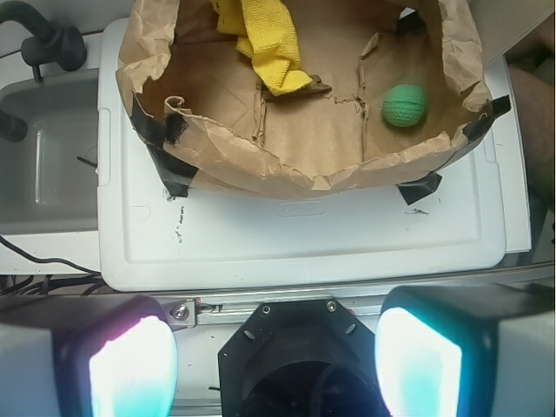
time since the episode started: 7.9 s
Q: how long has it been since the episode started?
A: it's been 7.9 s since the episode started.
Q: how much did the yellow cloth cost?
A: can't tell from a photo
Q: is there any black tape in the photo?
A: yes, there is
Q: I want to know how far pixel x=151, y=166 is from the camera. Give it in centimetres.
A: 29.0 centimetres
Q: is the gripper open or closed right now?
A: it's open, with a wide gap between the two fingers.
